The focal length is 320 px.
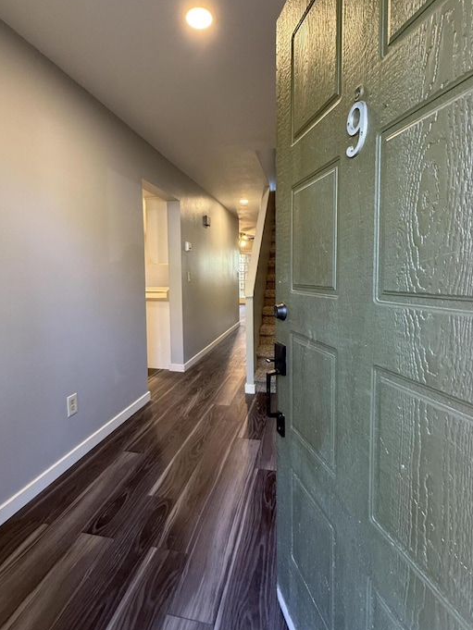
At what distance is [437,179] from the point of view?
465 millimetres

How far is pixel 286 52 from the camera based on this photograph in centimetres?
93

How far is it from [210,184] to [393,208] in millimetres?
4059

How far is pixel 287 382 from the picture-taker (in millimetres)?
1047

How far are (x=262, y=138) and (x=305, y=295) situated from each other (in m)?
2.41

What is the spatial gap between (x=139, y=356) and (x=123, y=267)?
82 centimetres

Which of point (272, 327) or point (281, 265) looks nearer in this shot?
point (281, 265)

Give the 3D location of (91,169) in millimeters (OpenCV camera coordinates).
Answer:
(-991, -998, 2092)

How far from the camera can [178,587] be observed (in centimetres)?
126

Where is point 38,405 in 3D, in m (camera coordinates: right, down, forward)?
(-1.09, 0.49, 1.77)

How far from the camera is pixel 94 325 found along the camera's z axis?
222cm

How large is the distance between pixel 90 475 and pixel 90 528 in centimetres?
45

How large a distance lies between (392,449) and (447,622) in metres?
0.23

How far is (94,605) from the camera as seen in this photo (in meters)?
1.20

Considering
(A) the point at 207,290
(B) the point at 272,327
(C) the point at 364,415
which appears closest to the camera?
(C) the point at 364,415

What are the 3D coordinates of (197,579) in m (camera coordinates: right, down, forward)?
(-0.15, 1.02, 1.29)

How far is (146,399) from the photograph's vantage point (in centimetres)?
300

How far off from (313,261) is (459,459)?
0.53m

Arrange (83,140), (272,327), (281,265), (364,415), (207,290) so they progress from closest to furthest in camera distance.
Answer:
(364,415)
(281,265)
(83,140)
(272,327)
(207,290)

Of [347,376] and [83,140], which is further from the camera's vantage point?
[83,140]

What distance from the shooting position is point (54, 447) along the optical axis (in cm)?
190

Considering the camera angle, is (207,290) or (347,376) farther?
(207,290)

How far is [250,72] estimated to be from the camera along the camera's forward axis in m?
1.82
